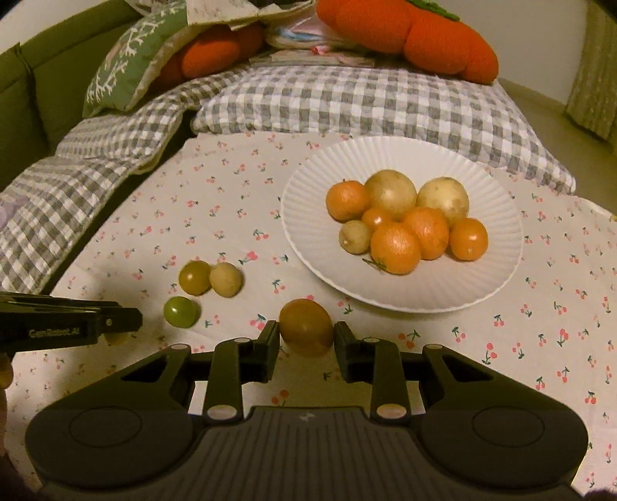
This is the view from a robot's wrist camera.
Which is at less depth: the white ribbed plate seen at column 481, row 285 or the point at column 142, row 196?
The white ribbed plate seen at column 481, row 285 is closer to the camera.
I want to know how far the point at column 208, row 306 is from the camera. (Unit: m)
Maybe 0.238 metres.
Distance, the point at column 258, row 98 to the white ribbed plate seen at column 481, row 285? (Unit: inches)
~15.4 inches
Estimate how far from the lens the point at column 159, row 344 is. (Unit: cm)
It's 21.9 centimetres away.
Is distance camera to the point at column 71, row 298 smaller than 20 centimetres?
No.
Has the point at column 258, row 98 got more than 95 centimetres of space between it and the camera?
No.
